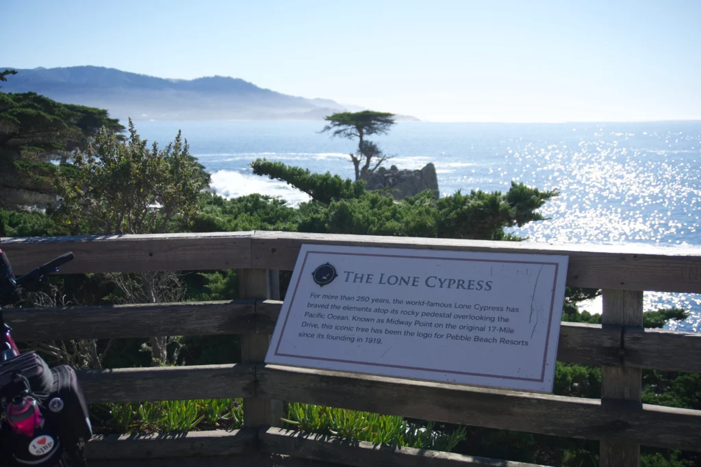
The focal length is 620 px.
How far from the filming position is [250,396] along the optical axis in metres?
3.34

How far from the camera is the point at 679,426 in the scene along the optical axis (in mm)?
2686

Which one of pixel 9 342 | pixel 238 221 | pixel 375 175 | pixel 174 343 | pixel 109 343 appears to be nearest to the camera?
pixel 9 342

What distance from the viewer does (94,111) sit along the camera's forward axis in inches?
1308

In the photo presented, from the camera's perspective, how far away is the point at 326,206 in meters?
11.6

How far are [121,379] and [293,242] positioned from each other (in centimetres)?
123

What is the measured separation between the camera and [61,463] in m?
2.46

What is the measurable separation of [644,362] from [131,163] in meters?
5.08

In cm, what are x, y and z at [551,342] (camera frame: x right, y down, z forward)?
(81, 44, 251)

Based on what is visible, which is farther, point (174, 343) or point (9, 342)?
point (174, 343)

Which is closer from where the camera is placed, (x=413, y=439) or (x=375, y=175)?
(x=413, y=439)

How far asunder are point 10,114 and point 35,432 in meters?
12.3

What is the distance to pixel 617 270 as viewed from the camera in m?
2.74

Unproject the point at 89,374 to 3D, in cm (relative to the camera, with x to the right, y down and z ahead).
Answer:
(-144, 78, 342)

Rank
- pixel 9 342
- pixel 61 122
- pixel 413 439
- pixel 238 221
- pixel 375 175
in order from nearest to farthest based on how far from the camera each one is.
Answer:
pixel 9 342 < pixel 413 439 < pixel 238 221 < pixel 61 122 < pixel 375 175

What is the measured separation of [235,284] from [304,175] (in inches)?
200

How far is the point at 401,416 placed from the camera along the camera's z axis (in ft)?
10.2

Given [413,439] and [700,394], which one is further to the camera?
[700,394]

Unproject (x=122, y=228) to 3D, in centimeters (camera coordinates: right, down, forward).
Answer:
(-253, -5, 689)

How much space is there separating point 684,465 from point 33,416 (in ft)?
16.7

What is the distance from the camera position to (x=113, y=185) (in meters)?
6.34

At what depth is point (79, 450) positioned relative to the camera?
245cm

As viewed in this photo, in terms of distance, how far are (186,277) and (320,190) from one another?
11.6 ft
